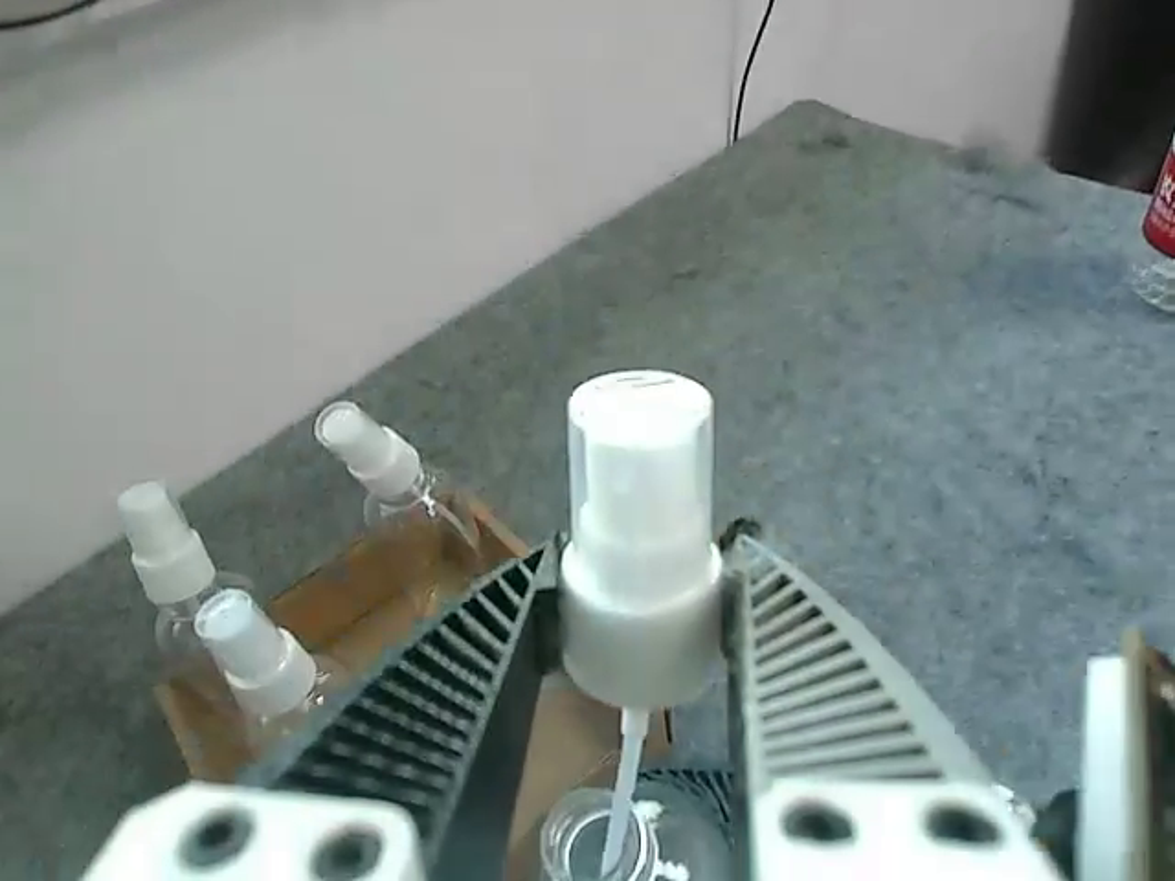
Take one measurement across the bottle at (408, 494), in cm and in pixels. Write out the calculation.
True span ≈ 3.5 cm
Endpoints: (365, 518), (444, 475)
Apparent span = sqrt((444 - 365)^2 + (518 - 475)^2) = 90 px
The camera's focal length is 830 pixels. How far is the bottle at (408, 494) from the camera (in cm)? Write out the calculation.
Distance = focal length * true span / apparent span = 830 * 3.5 / 90 = 32.3 cm
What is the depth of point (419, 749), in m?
0.090
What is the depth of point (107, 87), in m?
0.370
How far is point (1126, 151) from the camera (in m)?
1.176
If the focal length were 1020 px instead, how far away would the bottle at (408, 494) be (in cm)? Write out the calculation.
Distance = focal length * true span / apparent span = 1020 * 3.5 / 90 = 39.7 cm
